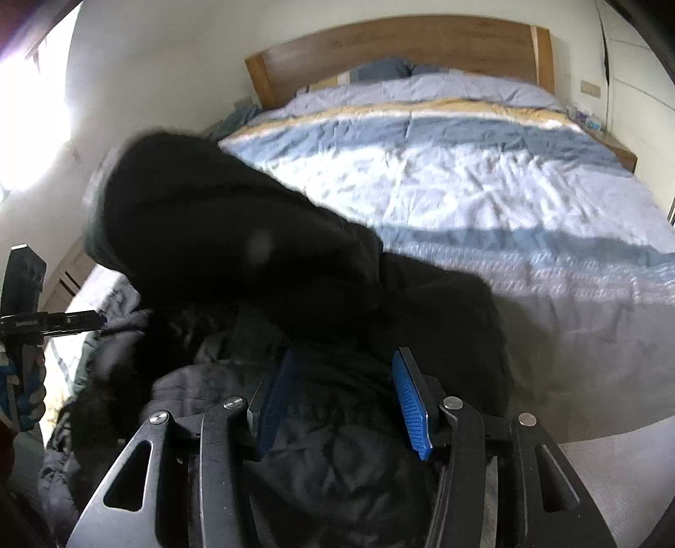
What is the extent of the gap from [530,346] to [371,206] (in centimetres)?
29.4

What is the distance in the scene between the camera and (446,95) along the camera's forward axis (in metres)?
0.824

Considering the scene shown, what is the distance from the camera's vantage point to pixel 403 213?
13.97 inches

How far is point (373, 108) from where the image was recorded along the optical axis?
2.917 ft

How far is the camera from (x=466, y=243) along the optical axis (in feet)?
0.945

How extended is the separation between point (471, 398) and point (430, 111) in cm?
95.6

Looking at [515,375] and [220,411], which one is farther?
[515,375]

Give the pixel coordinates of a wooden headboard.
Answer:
(401, 46)

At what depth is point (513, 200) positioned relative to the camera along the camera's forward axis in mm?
322

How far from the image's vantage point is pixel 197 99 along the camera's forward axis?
1.282 metres

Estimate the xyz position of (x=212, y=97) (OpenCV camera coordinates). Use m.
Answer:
(-0.969, -1.432, 1.389)

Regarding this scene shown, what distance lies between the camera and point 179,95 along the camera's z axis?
1.131m

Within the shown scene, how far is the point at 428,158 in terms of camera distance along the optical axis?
18.29 inches

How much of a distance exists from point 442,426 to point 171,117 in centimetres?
198.5

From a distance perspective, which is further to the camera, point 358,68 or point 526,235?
point 358,68

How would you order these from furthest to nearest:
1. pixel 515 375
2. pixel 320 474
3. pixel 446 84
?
1. pixel 446 84
2. pixel 515 375
3. pixel 320 474

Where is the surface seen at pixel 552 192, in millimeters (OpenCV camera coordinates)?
(366, -165, 318)

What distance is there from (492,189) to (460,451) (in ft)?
1.378

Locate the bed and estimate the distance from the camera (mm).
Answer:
(485, 176), 380 mm
